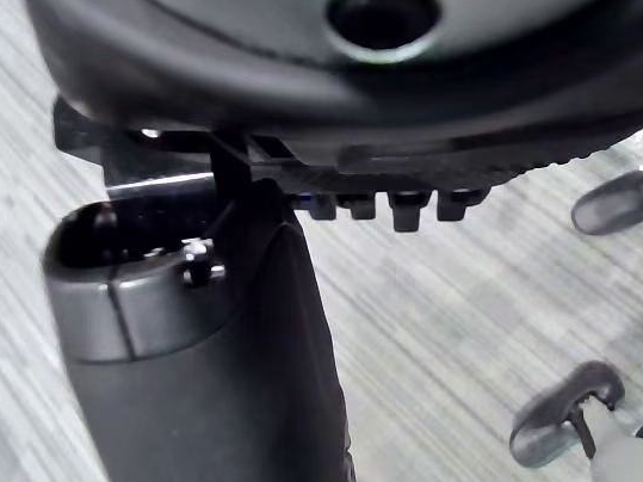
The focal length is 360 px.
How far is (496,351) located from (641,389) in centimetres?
20.3

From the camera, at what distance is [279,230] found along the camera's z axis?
0.070 m

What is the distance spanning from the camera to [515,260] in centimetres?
55.1

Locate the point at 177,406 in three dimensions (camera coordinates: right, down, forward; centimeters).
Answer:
(-2.0, 2.3, 5.2)

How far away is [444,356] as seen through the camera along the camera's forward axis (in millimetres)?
583

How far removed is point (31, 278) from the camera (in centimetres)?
89.7

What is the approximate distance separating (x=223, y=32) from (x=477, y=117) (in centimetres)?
3.5

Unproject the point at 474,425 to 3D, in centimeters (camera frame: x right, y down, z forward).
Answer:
(24.9, 30.2, 56.5)

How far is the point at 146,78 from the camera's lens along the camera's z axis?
0.160ft

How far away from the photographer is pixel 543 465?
528 mm

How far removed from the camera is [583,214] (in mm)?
516

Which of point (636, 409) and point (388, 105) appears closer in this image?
point (388, 105)

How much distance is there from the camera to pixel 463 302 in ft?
1.887

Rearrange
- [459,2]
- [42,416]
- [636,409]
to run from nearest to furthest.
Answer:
[459,2] → [636,409] → [42,416]

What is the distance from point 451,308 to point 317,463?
55.8 cm

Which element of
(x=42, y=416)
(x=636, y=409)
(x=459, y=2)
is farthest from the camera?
(x=42, y=416)

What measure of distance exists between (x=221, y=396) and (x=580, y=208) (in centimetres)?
62.0

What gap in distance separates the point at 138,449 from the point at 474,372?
0.610 meters

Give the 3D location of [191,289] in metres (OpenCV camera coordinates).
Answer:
(-0.017, 0.006, 0.048)

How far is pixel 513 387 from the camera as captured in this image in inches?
21.50

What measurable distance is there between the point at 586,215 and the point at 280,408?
0.611m

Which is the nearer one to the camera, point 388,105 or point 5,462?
point 388,105
